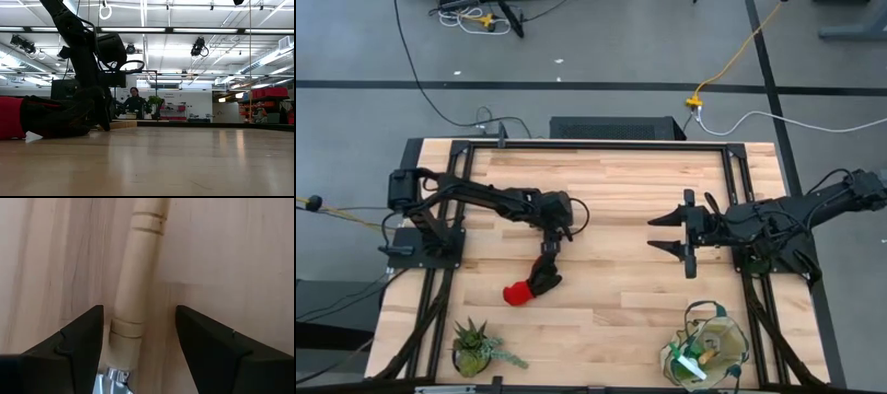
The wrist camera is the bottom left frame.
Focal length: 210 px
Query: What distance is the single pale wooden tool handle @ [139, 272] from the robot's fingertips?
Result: 2.6 cm
